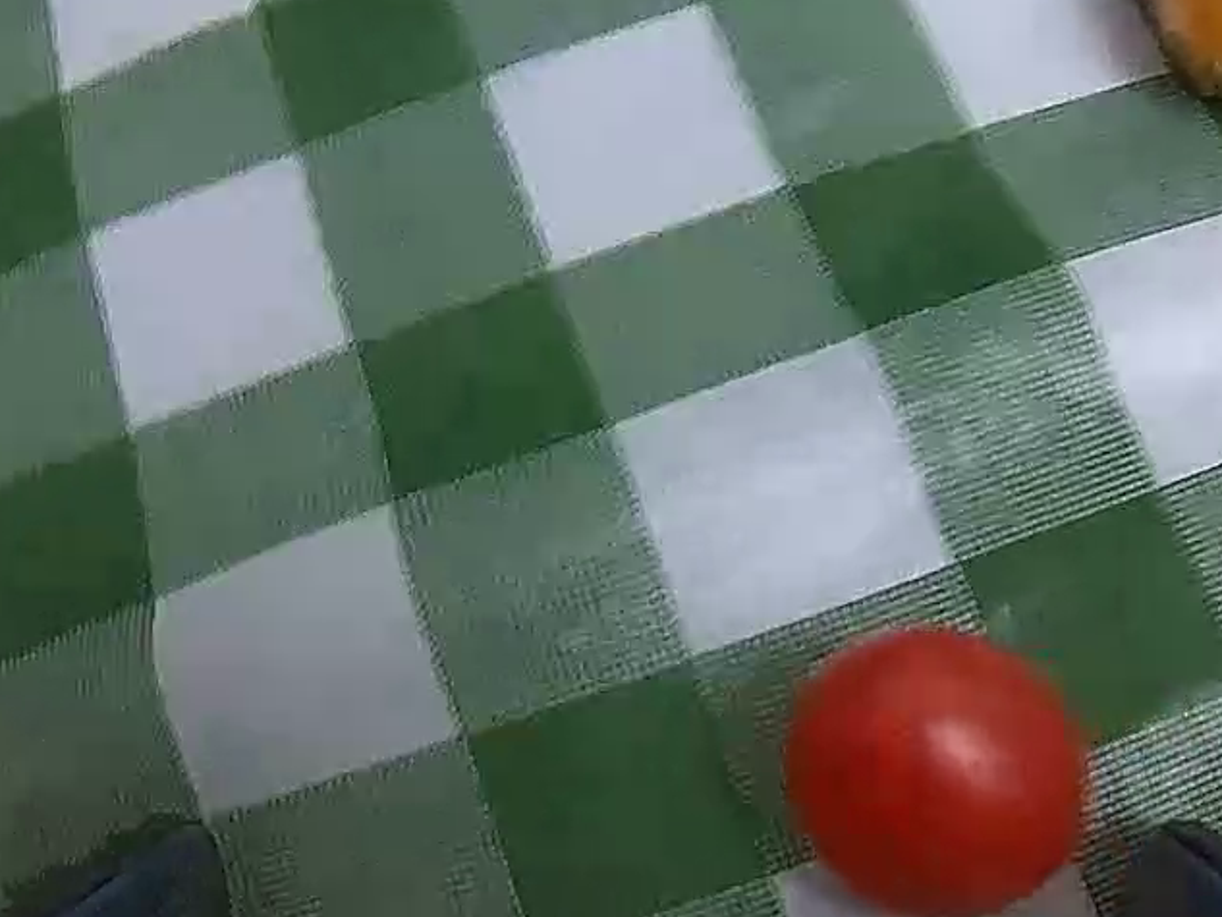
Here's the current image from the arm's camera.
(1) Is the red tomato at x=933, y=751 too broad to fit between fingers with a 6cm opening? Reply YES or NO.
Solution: NO
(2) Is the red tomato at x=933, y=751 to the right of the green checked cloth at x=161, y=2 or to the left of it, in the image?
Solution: right
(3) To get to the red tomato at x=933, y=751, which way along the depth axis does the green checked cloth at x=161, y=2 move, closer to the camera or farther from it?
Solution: closer
